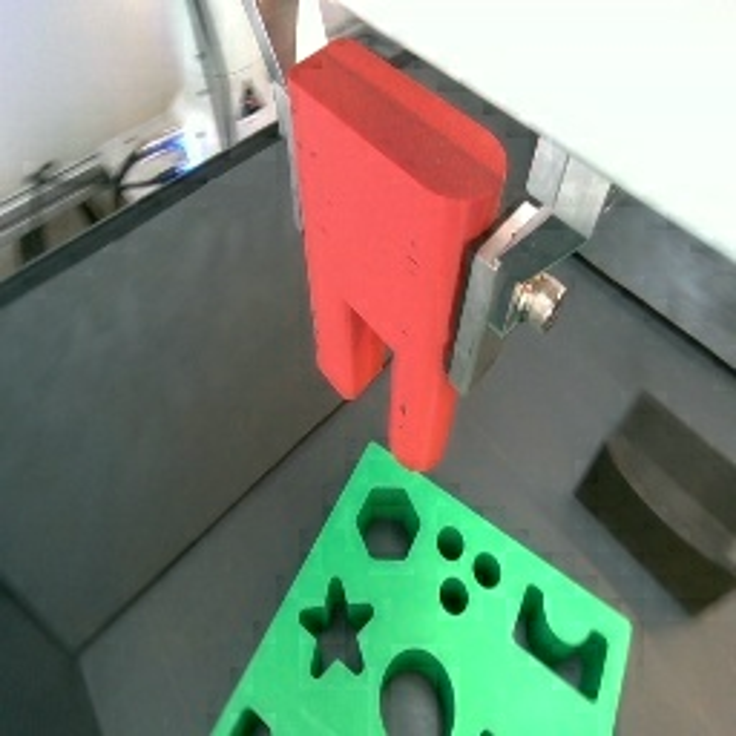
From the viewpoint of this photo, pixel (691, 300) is 51 centimeters away.
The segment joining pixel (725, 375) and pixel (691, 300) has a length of 7 centimeters.
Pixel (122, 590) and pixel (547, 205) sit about 42 centimeters from each other.
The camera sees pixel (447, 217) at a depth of 10 centimeters.
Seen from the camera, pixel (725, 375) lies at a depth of 50 centimeters.
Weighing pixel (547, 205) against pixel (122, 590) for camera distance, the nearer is pixel (547, 205).
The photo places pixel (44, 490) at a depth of 36 centimeters.
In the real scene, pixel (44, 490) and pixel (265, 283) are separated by 23 centimeters, point to point.
